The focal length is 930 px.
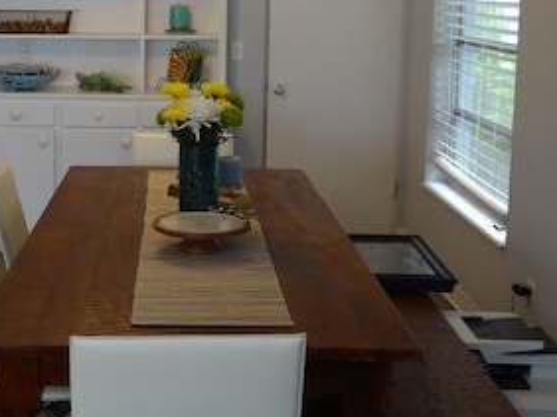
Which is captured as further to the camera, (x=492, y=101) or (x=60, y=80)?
(x=60, y=80)

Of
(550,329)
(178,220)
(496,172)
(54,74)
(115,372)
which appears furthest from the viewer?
(54,74)

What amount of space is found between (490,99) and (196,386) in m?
2.82

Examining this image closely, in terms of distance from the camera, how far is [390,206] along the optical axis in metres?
5.58

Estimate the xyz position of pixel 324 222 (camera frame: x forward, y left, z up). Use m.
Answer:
(3.07, -0.14, -0.04)

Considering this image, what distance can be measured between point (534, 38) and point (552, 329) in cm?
105

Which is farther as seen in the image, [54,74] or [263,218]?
[54,74]

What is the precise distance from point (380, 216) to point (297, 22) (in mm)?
1225

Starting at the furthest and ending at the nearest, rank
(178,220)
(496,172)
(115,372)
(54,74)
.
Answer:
(54,74), (496,172), (178,220), (115,372)

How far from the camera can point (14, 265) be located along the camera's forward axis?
8.08 ft

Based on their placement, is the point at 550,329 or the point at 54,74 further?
the point at 54,74

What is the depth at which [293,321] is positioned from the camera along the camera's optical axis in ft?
7.12

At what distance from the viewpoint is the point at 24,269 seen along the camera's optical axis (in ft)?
8.01

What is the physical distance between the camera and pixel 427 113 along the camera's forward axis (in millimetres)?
5090

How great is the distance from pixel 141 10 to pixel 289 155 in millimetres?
1197

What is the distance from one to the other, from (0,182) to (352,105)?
270 centimetres

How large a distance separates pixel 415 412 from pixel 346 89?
10.4ft

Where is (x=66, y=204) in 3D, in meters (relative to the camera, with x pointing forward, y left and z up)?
(3.16, 0.73, 0.01)

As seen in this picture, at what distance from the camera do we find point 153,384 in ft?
5.95

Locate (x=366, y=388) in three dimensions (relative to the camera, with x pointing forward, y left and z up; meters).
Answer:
(2.12, -0.18, -0.38)

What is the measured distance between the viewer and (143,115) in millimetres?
5012

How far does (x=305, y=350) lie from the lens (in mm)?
1868

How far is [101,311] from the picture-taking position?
2.17m
